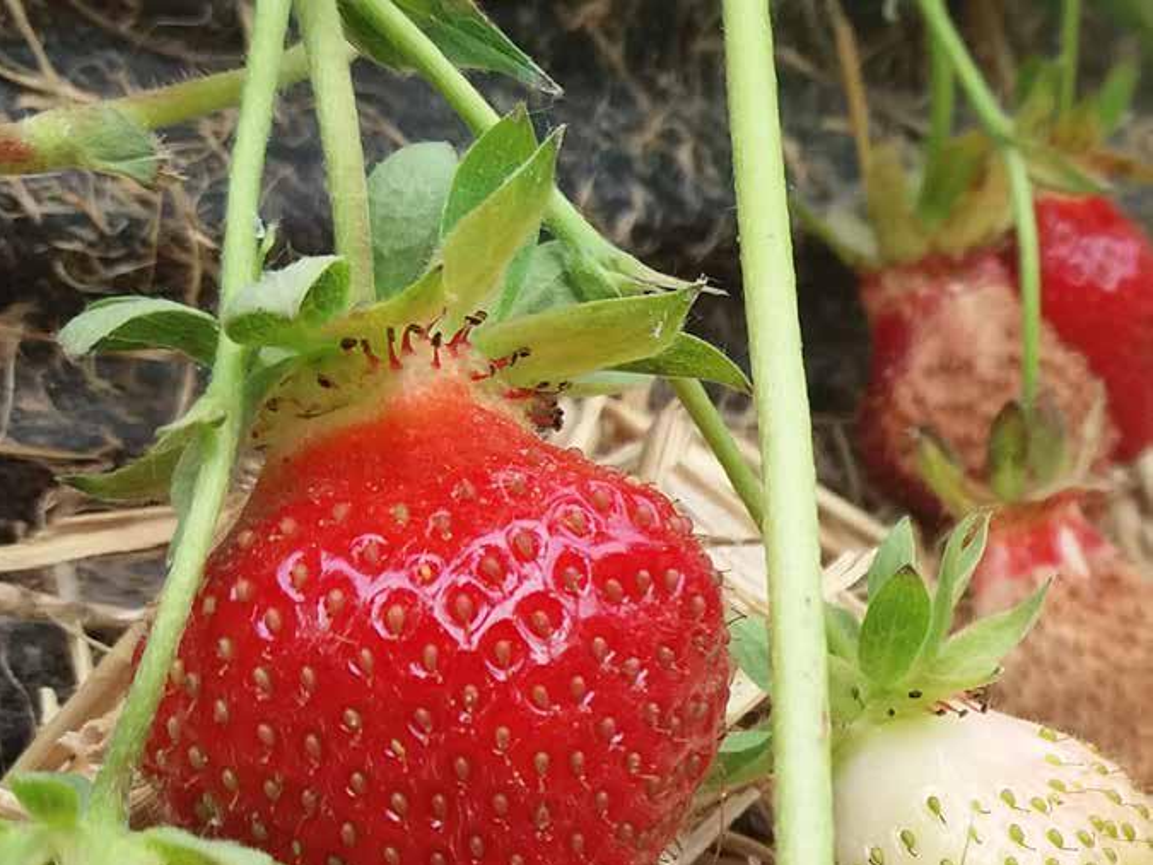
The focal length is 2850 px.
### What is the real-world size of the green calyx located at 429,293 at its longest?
Around 4.0 cm.

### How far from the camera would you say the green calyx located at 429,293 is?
Around 17.8 cm.

